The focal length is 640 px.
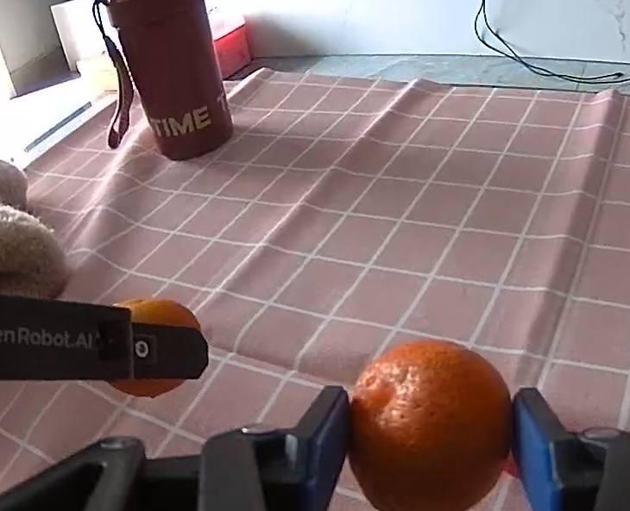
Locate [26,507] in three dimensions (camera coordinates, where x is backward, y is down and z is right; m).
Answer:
(-0.075, 0.032, -0.039)

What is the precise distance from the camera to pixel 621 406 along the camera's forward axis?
240mm

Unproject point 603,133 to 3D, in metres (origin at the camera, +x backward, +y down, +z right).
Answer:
(-0.415, -0.087, 0.200)

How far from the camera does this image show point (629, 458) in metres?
0.08

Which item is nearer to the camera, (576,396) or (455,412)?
(455,412)

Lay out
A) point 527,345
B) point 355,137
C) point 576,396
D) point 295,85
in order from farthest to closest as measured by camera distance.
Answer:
point 295,85 → point 355,137 → point 527,345 → point 576,396

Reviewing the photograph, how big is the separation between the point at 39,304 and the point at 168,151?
41.4 cm

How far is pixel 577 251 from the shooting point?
0.33 m

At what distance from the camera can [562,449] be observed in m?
0.09

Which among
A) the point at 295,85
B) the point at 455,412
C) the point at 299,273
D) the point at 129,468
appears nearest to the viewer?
the point at 129,468

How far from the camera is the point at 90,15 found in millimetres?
2222

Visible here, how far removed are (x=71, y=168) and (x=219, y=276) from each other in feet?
0.92

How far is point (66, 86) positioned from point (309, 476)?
99.69 inches

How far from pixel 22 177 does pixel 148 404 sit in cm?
30.6

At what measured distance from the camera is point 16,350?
5.08 inches

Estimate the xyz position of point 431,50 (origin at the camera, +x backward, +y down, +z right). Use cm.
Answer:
(-169.2, -56.3, 30.8)

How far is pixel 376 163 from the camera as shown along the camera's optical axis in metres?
0.46

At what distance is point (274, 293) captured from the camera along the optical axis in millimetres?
358

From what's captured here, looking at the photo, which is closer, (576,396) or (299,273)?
(576,396)

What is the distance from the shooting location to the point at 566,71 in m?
1.48

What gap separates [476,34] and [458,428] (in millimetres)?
1654

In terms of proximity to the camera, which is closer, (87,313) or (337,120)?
(87,313)

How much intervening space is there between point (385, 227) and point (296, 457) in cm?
29.5
